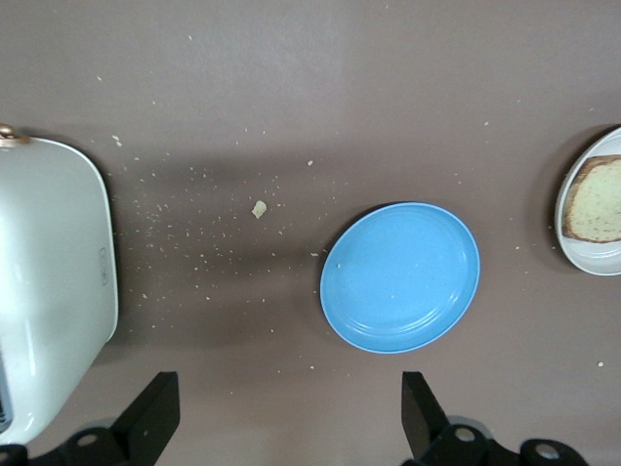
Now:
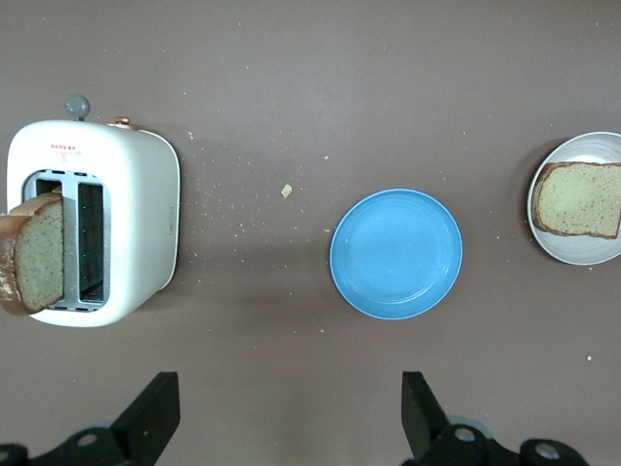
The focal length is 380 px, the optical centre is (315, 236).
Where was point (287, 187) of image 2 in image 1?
[260, 203]
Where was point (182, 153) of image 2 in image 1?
[107, 167]
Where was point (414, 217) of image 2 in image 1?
[422, 232]
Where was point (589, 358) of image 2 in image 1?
[600, 364]
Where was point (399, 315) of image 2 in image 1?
[403, 346]
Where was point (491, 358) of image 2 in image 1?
[500, 375]
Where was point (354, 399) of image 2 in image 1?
[350, 432]
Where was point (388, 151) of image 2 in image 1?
[390, 151]
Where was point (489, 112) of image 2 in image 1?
[519, 95]
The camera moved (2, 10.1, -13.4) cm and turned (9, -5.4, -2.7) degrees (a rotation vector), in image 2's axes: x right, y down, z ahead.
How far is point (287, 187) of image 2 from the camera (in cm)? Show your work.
In image 1: (260, 203)
Lens distortion: small
Corrected for the turn = (260, 203) rotated by (-9, 5.4, 2.7) degrees = (296, 261)
Shift in y = 261 - 187 = 74 px
Pixels from centre = 261 - 236 = 25 px
Depth = (focal length * move down - pixels from centre * move ahead) / shift = (380 * 10.1 - 25 * (-13.4)) / 74 = (3838 - (-335)) / 74 = 4173 / 74 = 56.4 cm
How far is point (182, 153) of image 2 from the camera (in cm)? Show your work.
In image 1: (107, 167)
Lens distortion: small
Corrected for the turn = (107, 167) rotated by (-9, 5.4, 2.7) degrees = (156, 221)
Shift in y = 221 - 153 = 68 px
Pixels from centre = 221 - 236 = -15 px
Depth = (focal length * move down - pixels from centre * move ahead) / shift = (380 * 10.1 - (-15) * (-13.4)) / 68 = (3838 - 201) / 68 = 3637 / 68 = 53.5 cm
